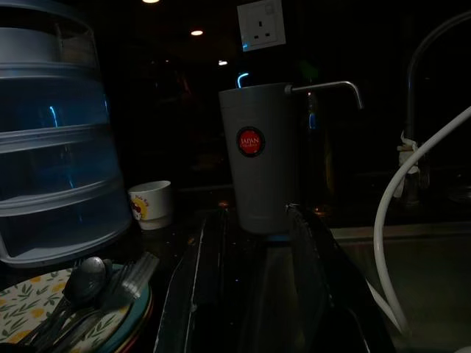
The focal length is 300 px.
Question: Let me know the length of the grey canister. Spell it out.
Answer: Two hundred thirty-five millimetres.

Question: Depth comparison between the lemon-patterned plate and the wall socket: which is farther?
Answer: The wall socket.

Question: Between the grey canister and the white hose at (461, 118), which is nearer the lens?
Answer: The white hose.

